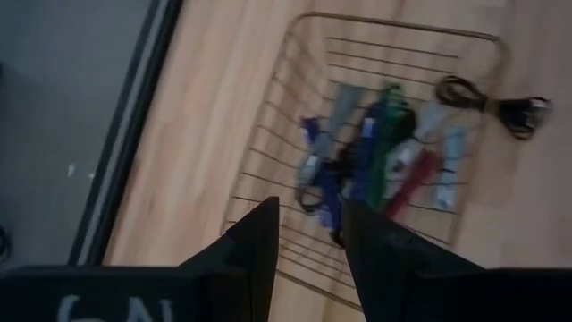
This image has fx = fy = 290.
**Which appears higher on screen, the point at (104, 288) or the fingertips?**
the fingertips

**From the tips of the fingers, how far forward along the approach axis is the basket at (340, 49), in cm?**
37.9 cm

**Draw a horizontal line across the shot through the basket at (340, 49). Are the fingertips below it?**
yes

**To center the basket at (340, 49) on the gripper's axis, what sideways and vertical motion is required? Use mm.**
right: 69 mm and up: 69 mm

